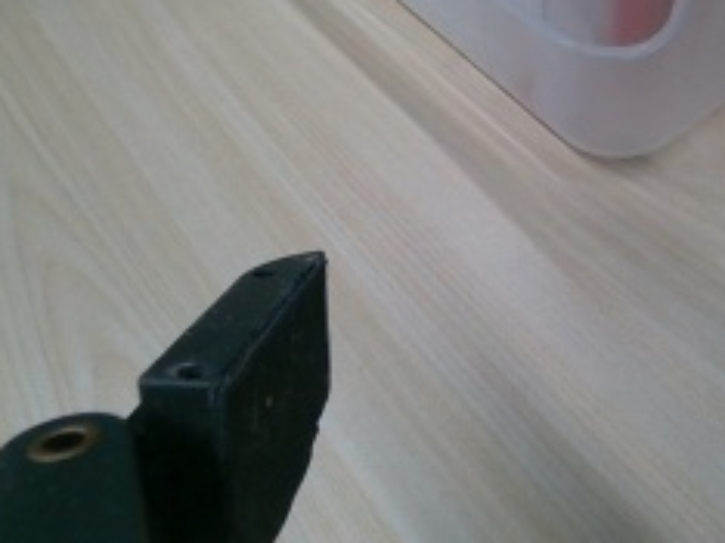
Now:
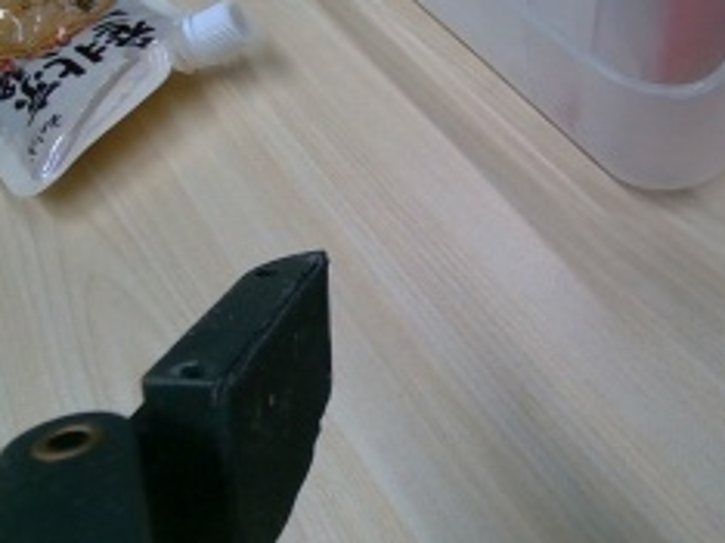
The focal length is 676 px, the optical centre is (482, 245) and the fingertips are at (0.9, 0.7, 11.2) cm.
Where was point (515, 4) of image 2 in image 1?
out of view
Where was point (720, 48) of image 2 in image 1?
[666, 7]
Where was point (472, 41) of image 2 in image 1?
[430, 18]
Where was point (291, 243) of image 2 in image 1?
[251, 223]
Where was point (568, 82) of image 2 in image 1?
[521, 51]
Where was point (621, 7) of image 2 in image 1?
out of view
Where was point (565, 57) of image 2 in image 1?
[516, 24]
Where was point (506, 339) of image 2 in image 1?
[468, 311]
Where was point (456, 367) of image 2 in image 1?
[421, 342]
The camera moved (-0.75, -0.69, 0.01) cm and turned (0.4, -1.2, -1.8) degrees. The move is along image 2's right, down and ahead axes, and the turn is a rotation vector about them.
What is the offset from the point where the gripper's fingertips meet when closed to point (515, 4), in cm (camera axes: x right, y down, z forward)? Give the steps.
Same point in image 1: out of view, so can't triangulate
Estimated depth ≈ 18.3 cm
Right of the camera = (x − centre x) × depth ÷ focal length = (515 − 482) × 18.3 ÷ 676 = 0.9 cm
Down from the camera = (y − centre y) × depth ÷ focal length = (4 − 245) × 18.3 ÷ 676 = -6.5 cm
From the fingertips = (right, down, depth) − fingertips = (0.9, -6.5, 18.3) − (0.9, 0.7, 11.2) = (0.0, -7.2, 7.1) cm
Is that point where the fingertips would close? no
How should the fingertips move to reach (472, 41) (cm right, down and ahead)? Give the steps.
Same point in image 1: (430, 18)
Lens distortion: small
With the camera's turn undone = (430, 18) rotated by (-0.4, 1.2, 1.8) degrees = (451, 22)
Parallax in x = 451 − 472 = -21 px
Pixels from centre = 451 − 482 = -31 px
Depth = (focal length × move right − pixels from centre × move ahead) ÷ parallax = (676 × (-0.75) − (-31) × 0.01) ÷ (-21) = (-507 − (-0.31)) ÷ (-21) = -506.69 ÷ (-21) = 24.1 cm
Right of the camera = (x − centre x) × depth ÷ focal length = (472 − 482) × 24.1 ÷ 676 = -0.4 cm
Down from the camera = (y − centre y) × depth ÷ focal length = (41 − 245) × 24.1 ÷ 676 = -7.3 cm
From the fingertips = (right, down, depth) − fingertips = (-0.4, -7.3, 24.1) − (0.9, 0.7, 11.2) = (-1.3, -8.0, 12.9) cm
Is that point where the fingertips would close? no
